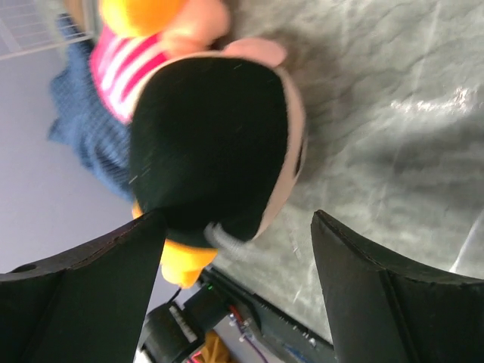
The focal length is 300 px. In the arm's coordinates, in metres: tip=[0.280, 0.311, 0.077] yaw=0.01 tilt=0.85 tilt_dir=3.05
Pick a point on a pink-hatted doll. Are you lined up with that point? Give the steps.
Pink-hatted doll: at (125, 60)
Spot straight below the gripper: (237, 217)
Error right in the image ≈ -0.098 m
Error up in the image ≈ 0.048 m
Image right, in the arm's axes = (cos(yaw), sin(yaw)) = (cos(0.01), sin(0.01)) = (1.000, 0.010)
Image up, in the arm's axes = (-sin(yaw), cos(yaw)) = (-0.010, 1.000)
Move = error right × image right + error up × image up = -0.098 × (1.000, 0.010) + 0.048 × (-0.010, 1.000) = (-0.098, 0.047) m
Target = tip + move = (0.280, 0.311) + (-0.098, 0.047) = (0.182, 0.358) m
Distance to move = √((-0.098)² + 0.047²) = 0.109 m
Lined up (within 0.02 m)? 0.109 ≥ 0.02, so no
